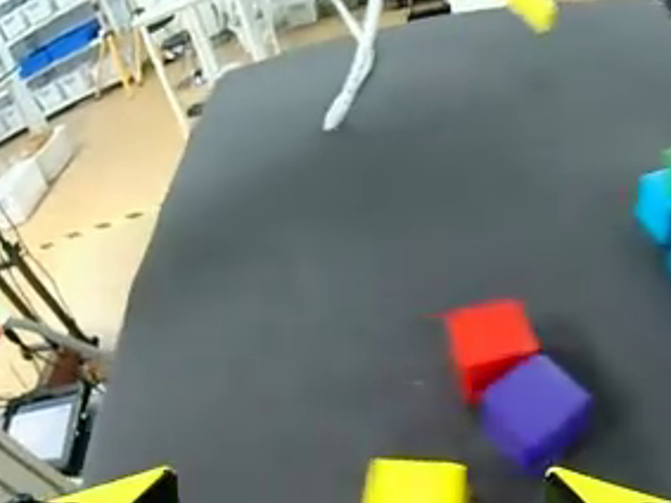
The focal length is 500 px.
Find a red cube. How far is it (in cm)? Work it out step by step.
Pixel: (491, 335)
Edge pixels: (454, 358), (534, 336)
Apparent size = √((534 − 454)² + (358 − 336)²) = 83 px
Actual size ≈ 3.4 cm
Distance = focal length × actual size ÷ apparent size = 500 × 3.4 ÷ 83 = 20.5 cm
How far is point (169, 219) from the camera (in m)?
0.380
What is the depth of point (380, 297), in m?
0.270
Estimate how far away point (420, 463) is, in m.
0.167
